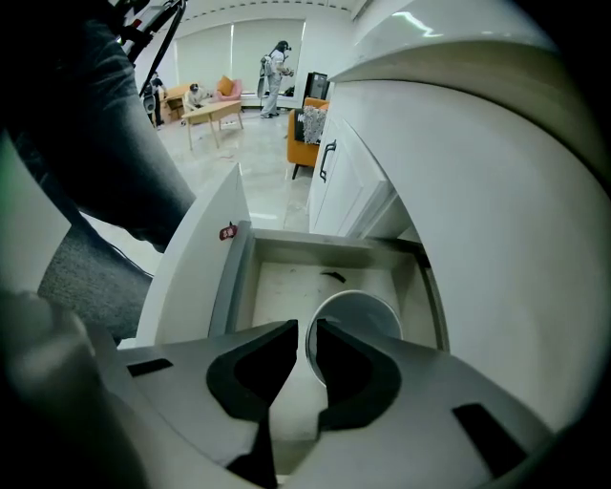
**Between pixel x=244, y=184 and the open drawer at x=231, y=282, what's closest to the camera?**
open drawer at x=231, y=282

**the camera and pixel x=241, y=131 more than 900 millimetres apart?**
Yes.

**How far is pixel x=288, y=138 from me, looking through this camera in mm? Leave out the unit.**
865

